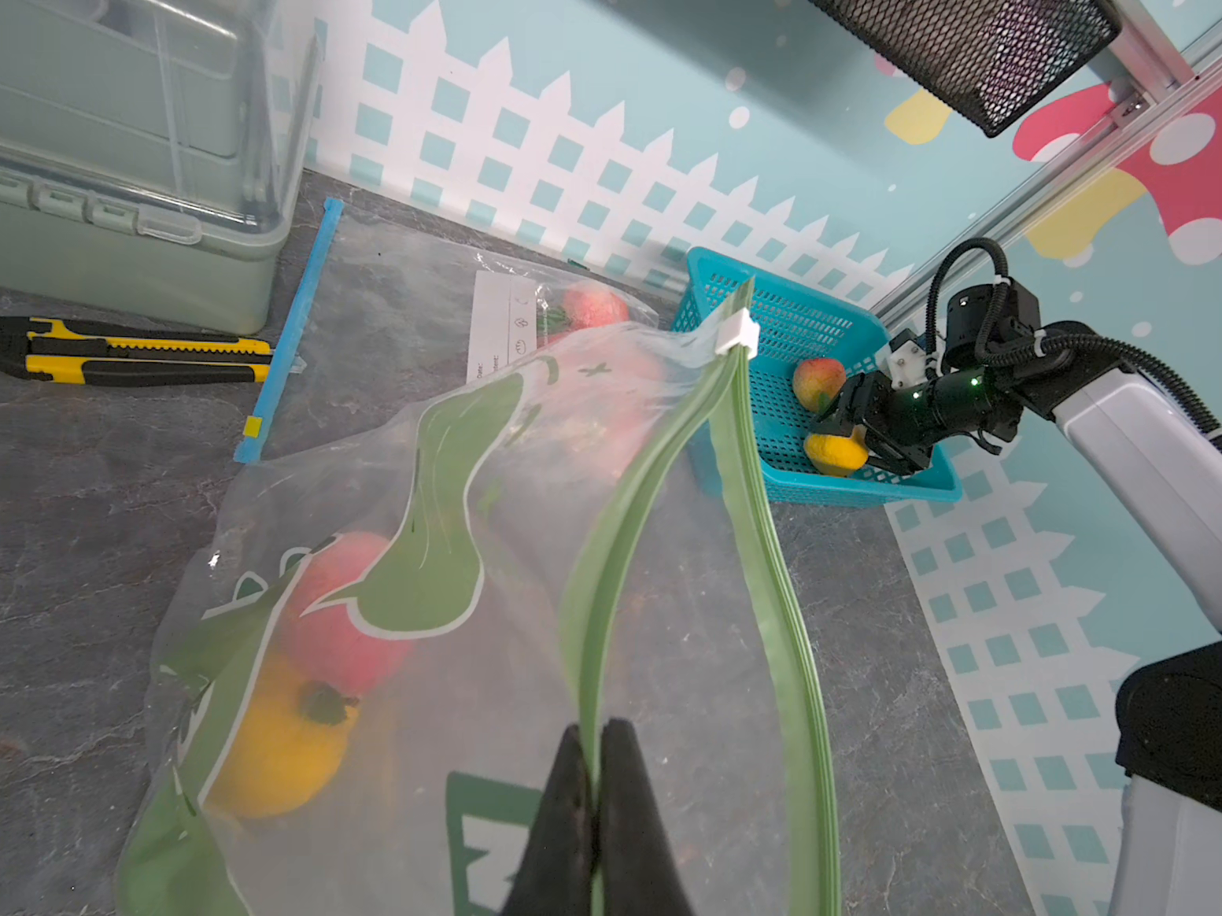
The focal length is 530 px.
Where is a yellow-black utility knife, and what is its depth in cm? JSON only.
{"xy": [35, 349], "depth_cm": 30.7}
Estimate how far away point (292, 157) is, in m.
0.34
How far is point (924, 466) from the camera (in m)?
0.55
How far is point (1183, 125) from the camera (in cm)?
56.6
